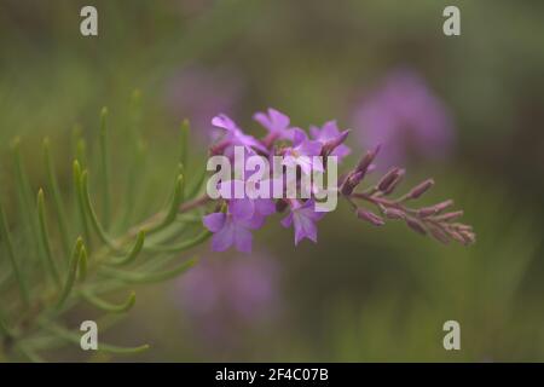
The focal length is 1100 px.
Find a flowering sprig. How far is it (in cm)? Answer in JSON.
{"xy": [306, 206], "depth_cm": 20.6}
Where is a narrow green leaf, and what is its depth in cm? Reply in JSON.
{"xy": [105, 169], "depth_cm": 23.1}
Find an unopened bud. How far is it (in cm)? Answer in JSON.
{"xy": [434, 208], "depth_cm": 21.2}
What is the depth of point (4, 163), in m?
0.276
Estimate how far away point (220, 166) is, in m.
0.216
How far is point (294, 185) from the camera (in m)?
0.210
